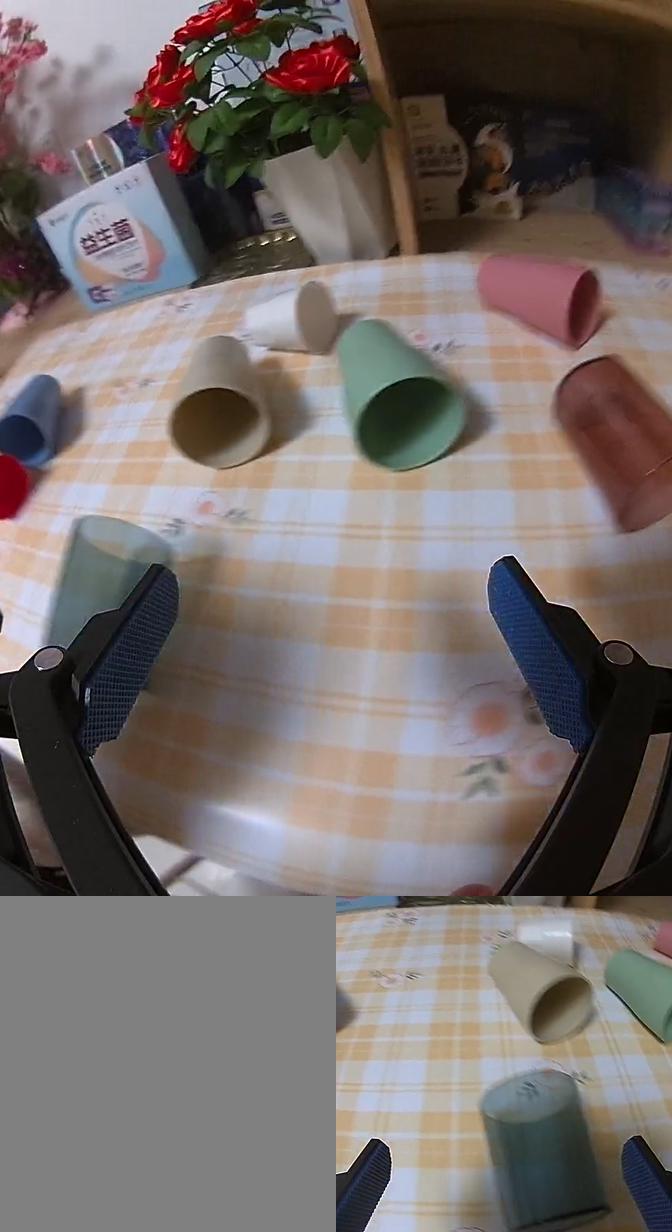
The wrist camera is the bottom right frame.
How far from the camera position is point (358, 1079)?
27.5cm

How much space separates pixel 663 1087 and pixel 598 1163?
4.22 inches

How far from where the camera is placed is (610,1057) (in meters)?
0.31

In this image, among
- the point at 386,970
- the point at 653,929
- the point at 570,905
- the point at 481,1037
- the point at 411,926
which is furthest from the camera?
the point at 570,905

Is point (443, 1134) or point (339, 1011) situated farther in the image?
point (339, 1011)

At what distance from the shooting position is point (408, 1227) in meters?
0.20

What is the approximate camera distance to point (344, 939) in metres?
0.44

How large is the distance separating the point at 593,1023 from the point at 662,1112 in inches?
4.72

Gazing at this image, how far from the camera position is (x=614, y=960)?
345mm

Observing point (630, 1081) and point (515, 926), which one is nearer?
point (630, 1081)

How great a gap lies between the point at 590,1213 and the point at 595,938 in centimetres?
42.2

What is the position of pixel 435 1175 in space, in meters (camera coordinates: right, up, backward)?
(-0.049, -0.080, -0.224)

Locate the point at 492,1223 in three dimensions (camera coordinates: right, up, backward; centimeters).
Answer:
(-0.7, -10.7, -20.5)

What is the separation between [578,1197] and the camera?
0.521 feet

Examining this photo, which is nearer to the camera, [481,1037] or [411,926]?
[481,1037]

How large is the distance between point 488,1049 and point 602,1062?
0.351 feet

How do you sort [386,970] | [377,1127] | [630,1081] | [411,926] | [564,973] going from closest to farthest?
[377,1127]
[564,973]
[630,1081]
[386,970]
[411,926]

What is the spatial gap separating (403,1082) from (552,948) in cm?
22.9

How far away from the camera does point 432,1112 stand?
0.850 feet

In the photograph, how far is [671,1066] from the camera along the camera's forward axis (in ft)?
1.00

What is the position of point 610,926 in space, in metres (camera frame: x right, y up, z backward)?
(0.179, 0.230, -0.502)

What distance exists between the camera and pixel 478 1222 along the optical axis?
20.5cm

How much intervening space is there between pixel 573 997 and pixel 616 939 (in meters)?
0.23
